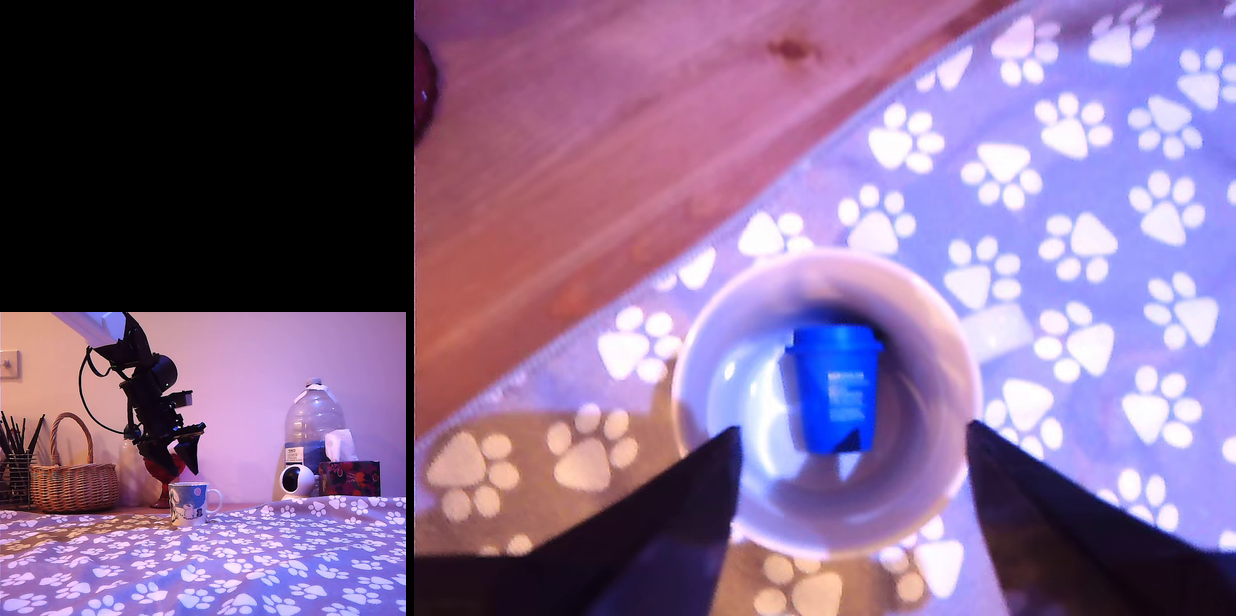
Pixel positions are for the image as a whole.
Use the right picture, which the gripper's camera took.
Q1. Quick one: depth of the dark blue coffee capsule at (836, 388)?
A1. ~194 mm

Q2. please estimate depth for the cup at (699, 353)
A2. ~158 mm

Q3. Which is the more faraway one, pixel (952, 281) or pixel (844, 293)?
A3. Pixel (952, 281)

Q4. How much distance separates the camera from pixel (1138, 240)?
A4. ~247 mm

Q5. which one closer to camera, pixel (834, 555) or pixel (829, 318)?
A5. Pixel (834, 555)

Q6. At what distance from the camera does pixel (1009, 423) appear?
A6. ~228 mm

